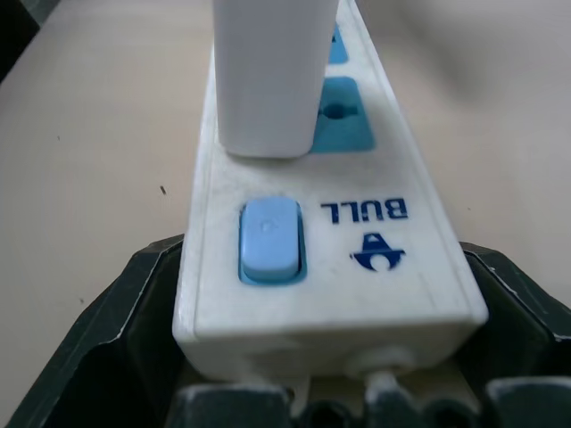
range to the spot at pixel column 451, row 301: 6.2cm
the spot at pixel column 521, row 306 to the spot at pixel column 253, row 290 dist: 4.7cm
camera depth of the spot at pixel column 126, row 296: 6.3cm
